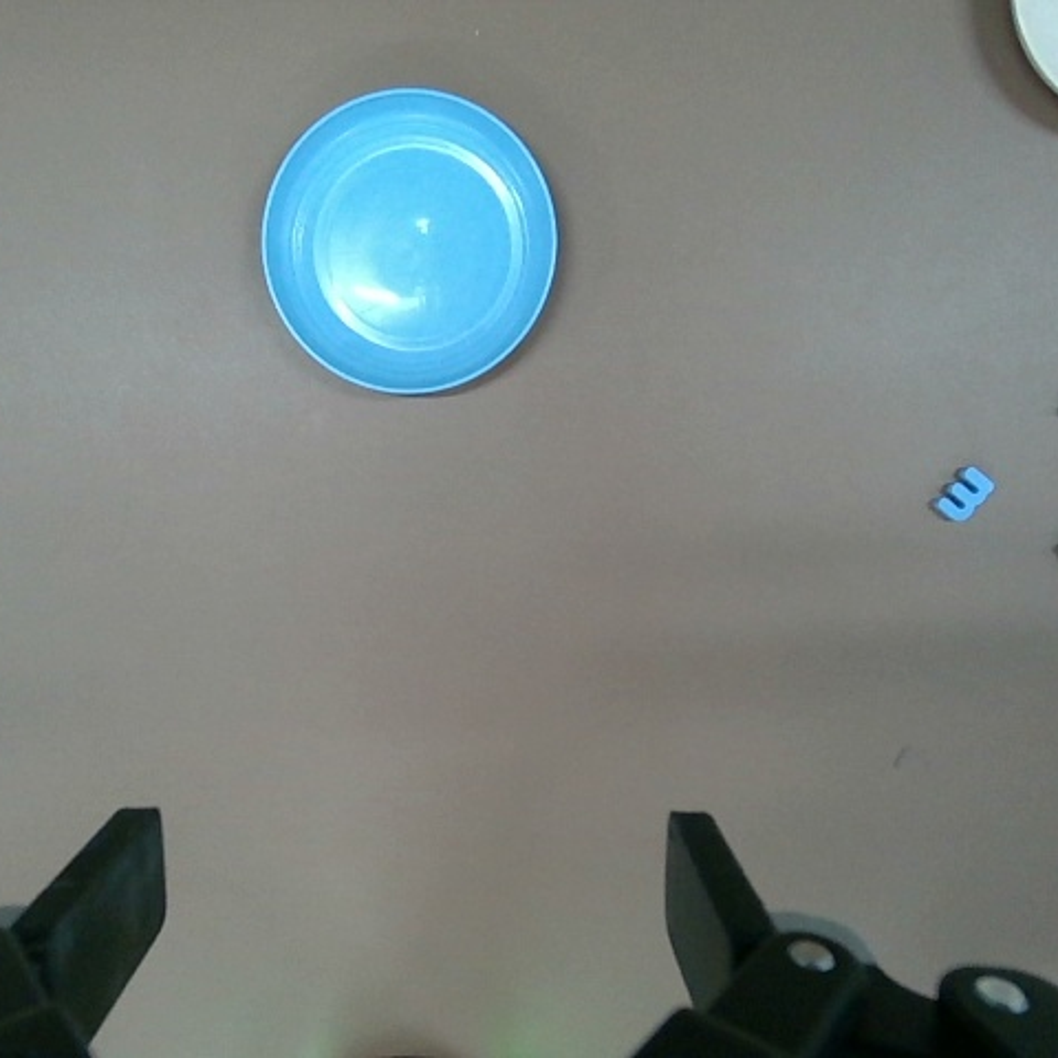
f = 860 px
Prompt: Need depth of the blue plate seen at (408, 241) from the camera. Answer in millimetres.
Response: ~591 mm

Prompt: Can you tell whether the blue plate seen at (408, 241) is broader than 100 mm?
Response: yes

